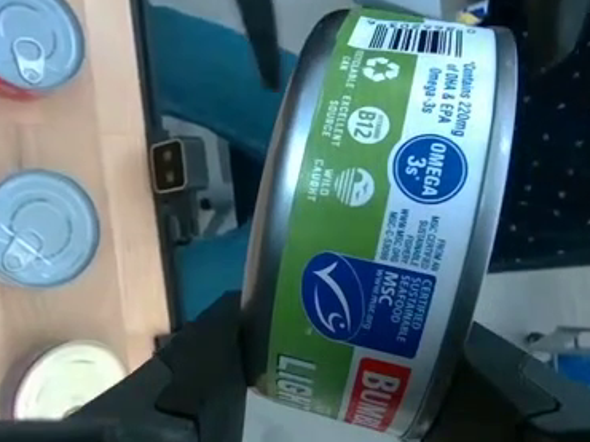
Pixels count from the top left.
Horizontal move in the image needed to bring the silver-lidded tin @ <37, 221> to the plain-lidded tin @ <385, 179>: right.
the depth move for the silver-lidded tin @ <37, 221> to reach the plain-lidded tin @ <385, 179>, relative to the camera, is closer
